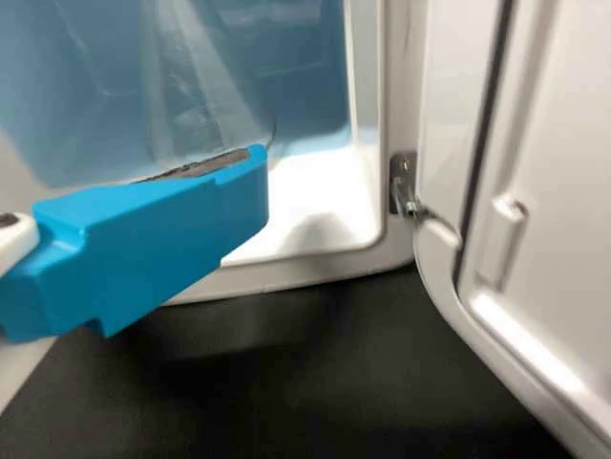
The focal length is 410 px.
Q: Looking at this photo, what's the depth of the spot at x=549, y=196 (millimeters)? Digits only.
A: 124
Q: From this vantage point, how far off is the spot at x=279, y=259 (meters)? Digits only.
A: 0.216
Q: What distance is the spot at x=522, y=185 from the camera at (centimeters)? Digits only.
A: 13.0
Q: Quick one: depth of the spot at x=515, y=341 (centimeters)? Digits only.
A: 15.8
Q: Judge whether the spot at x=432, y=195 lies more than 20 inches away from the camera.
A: nope
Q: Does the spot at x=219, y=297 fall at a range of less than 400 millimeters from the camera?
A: yep
